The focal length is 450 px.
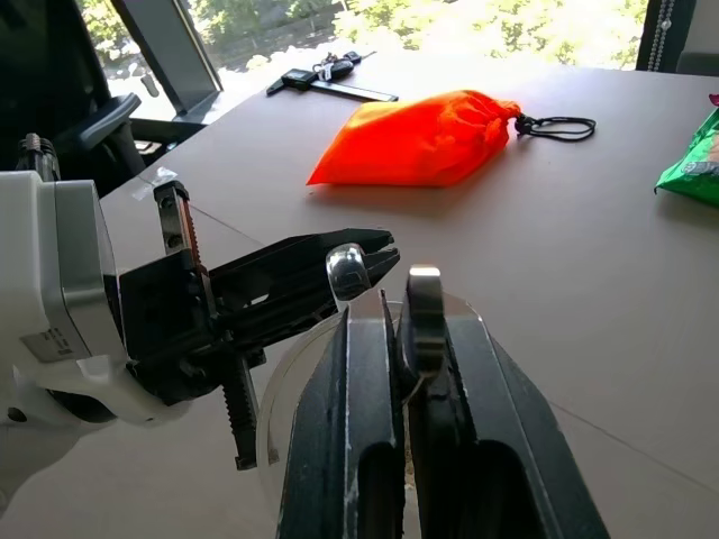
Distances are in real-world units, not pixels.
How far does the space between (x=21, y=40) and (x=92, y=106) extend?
165 millimetres

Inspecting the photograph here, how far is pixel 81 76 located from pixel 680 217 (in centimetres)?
105.9

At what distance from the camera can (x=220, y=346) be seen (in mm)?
151

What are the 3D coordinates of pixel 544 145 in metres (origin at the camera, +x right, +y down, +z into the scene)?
(0.176, -0.122, 0.417)

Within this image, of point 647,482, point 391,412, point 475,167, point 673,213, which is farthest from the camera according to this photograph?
point 475,167

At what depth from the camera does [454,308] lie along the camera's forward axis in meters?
0.083

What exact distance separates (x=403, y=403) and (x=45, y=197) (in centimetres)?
10.5

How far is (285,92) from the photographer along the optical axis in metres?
0.683

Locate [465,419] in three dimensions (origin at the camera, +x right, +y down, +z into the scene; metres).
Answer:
(0.015, 0.020, 0.063)

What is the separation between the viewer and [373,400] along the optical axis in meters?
0.062

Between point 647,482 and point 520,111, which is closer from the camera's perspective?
point 647,482

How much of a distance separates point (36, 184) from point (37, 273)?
2.6cm

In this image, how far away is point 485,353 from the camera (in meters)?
0.072

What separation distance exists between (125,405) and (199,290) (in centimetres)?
4.7

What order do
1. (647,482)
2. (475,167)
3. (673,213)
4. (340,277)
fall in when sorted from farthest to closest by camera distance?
(475,167)
(673,213)
(647,482)
(340,277)

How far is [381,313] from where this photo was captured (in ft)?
0.263

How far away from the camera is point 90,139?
32.82 inches

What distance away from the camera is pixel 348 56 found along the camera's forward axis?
714 mm

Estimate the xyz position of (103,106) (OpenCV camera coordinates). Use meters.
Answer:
(-0.512, -0.346, 0.904)

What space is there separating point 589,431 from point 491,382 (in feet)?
0.687

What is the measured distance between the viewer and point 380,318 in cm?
7.9

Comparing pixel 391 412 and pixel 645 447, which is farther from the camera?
pixel 645 447

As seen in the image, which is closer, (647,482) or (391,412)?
(391,412)
